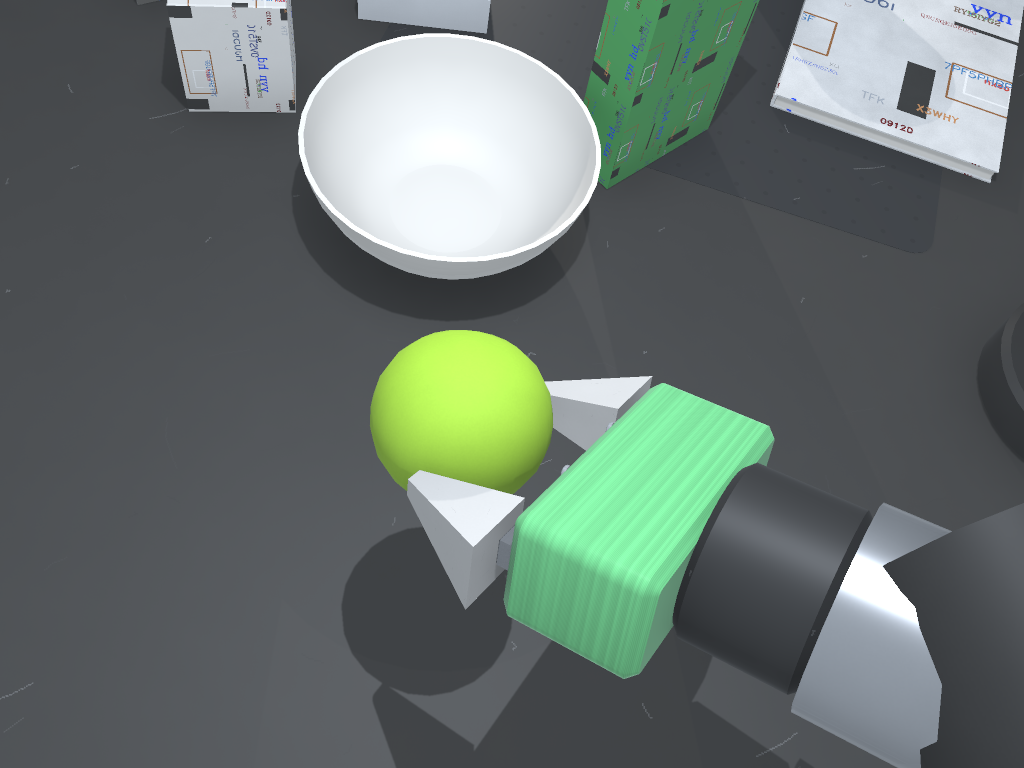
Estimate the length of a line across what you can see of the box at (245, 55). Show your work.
True size ≈ 7.1 cm
Endpoints: (177, 55), (294, 55)
Size in pixels = 294 - 177 = 117 px
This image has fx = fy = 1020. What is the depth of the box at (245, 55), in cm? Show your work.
Distance = focal length * true size / size in pixels = 1020 * 7.1 / 117 = 61.9 cm
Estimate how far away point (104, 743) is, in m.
0.47
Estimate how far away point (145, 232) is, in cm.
61.6
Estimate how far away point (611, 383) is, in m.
0.41
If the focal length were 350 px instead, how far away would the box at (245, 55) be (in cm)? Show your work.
Distance = focal length * true size / size in pixels = 350 * 7.1 / 117 = 21.2 cm
